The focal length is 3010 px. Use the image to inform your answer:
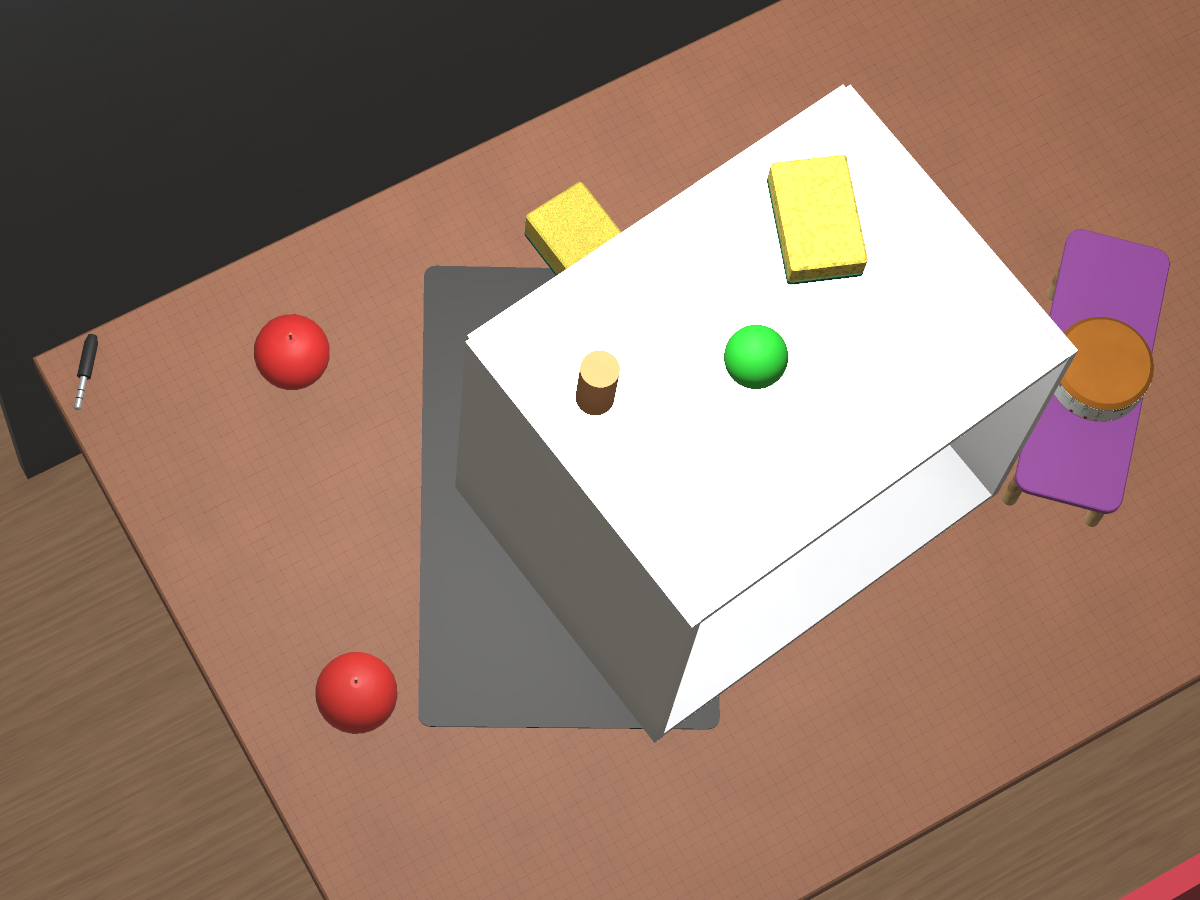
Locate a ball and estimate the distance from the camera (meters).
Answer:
(756, 356), 2.238 meters

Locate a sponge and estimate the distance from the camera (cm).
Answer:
(817, 219), 230.1 cm

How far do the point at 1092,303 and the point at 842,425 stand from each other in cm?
40.8

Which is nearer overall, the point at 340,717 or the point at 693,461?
the point at 693,461

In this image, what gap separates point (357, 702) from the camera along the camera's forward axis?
2445 millimetres

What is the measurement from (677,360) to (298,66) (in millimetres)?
623

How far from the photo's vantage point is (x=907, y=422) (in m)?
2.28

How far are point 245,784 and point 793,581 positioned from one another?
828mm

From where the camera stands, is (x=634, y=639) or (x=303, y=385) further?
(x=303, y=385)

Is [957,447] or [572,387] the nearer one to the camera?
[572,387]

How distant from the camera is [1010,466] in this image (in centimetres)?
253.9

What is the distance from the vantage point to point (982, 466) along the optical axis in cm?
258.0

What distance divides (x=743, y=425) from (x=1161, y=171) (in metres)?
0.66

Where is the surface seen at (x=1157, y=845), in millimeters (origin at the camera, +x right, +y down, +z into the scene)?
(591, 420, 3188)

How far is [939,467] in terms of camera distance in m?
2.60

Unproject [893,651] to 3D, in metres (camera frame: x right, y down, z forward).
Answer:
(0.249, 0.171, 2.554)

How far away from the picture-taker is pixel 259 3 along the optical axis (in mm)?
2587

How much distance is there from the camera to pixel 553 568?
2.45 m

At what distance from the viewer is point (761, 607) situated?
2.55 metres
